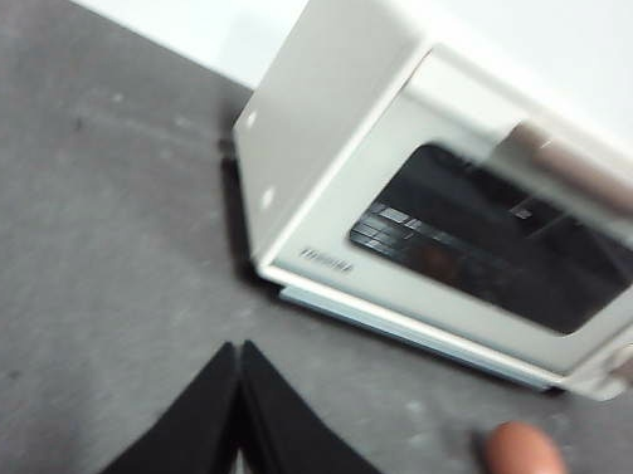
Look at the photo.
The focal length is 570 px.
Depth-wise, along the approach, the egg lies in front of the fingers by 19.5 centimeters.
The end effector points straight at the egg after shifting 18.6 centimeters right and 21.0 centimeters down.
